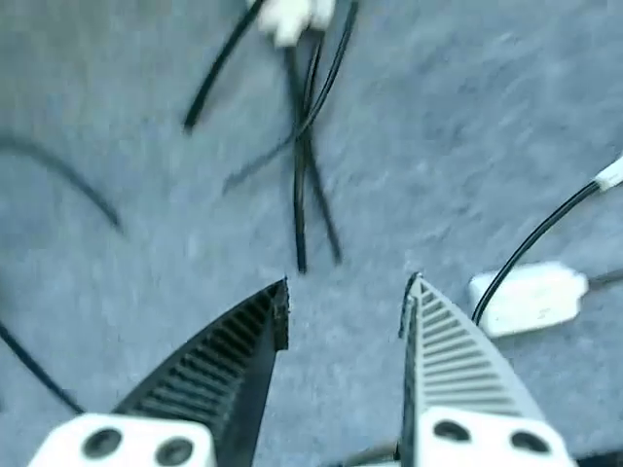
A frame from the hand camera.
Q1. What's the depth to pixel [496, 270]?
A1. 24.5 centimetres

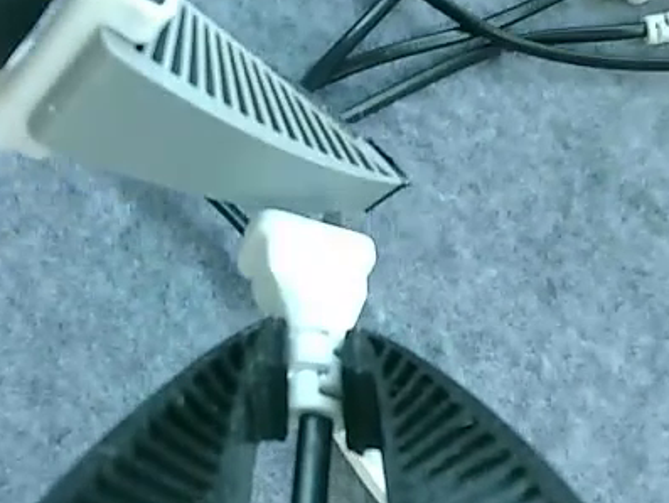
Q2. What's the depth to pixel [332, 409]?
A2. 12.0 centimetres

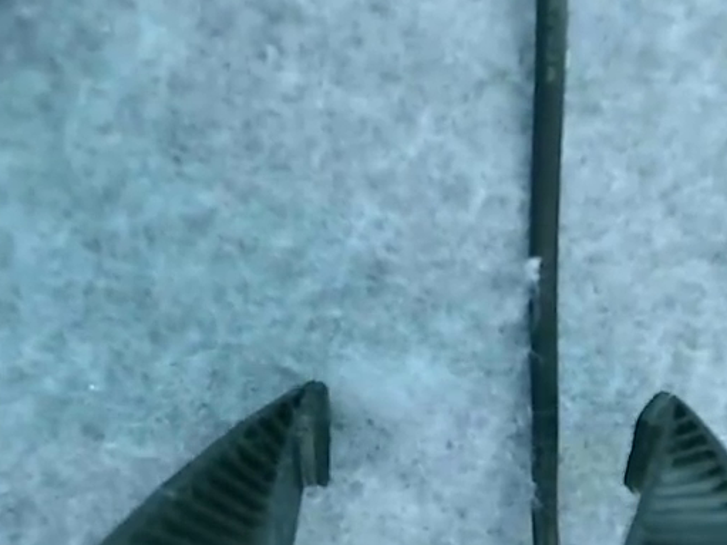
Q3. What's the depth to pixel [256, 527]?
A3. 8.8 centimetres

